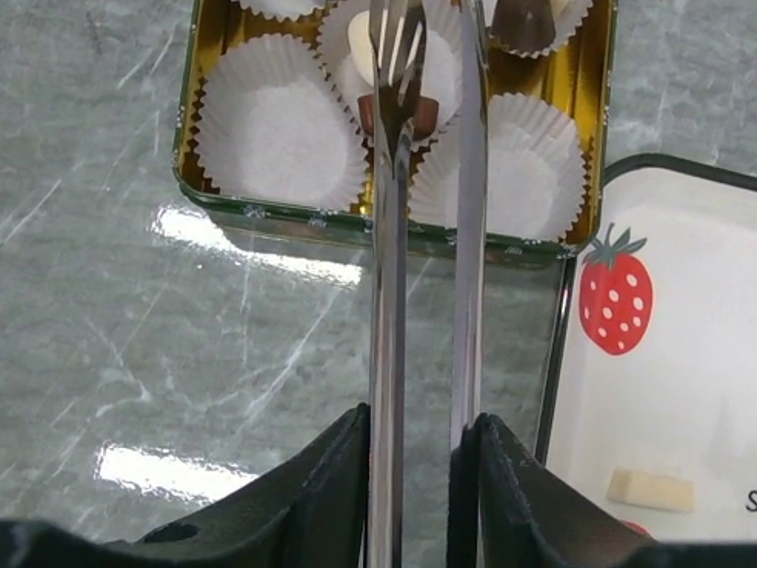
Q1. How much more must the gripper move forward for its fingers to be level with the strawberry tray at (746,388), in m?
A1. Something like 0.107 m.

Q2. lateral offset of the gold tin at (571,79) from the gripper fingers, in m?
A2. About 0.064 m to the right, I think.

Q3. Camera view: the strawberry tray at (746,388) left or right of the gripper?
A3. For the strawberry tray at (746,388), it's right.

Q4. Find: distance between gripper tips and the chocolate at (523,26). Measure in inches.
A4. approx 8.3 in

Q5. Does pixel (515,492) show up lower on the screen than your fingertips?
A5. Yes.

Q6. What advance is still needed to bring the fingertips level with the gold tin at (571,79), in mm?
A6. About 213 mm.

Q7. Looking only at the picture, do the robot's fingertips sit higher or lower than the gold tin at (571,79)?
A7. The robot's fingertips are lower in the picture.

